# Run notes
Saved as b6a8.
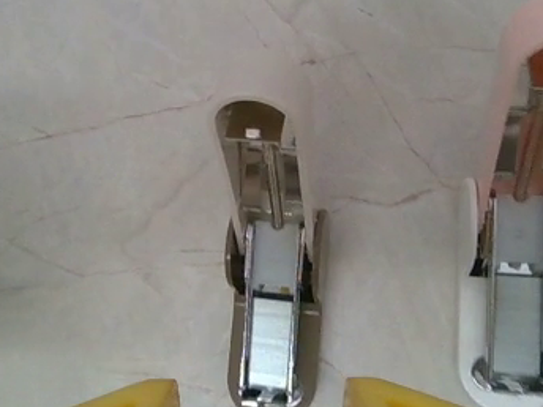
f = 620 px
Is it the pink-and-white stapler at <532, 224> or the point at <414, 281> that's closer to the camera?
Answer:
pink-and-white stapler at <532, 224>
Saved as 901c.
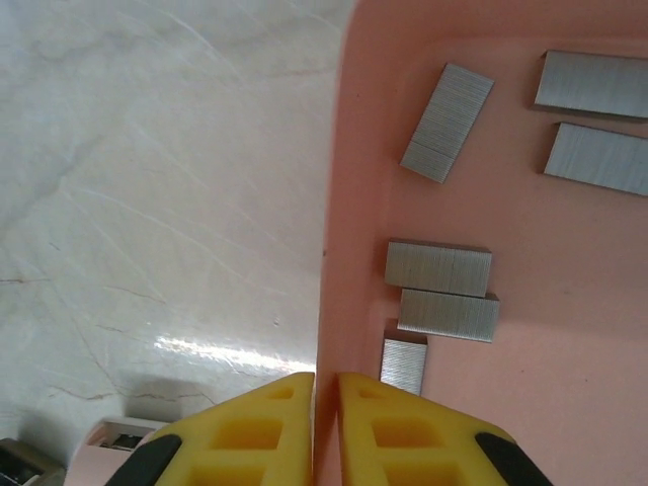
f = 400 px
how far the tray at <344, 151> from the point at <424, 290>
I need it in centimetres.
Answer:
4.6
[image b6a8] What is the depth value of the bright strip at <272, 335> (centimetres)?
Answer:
18.0
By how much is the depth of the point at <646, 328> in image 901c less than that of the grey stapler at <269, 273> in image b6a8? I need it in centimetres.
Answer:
7.7
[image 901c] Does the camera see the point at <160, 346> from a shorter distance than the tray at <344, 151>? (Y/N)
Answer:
N
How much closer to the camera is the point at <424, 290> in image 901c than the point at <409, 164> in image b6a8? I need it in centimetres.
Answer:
8.4
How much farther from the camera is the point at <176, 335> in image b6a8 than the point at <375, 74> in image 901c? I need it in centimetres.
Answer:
10.9
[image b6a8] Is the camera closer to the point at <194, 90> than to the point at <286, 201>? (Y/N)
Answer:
N
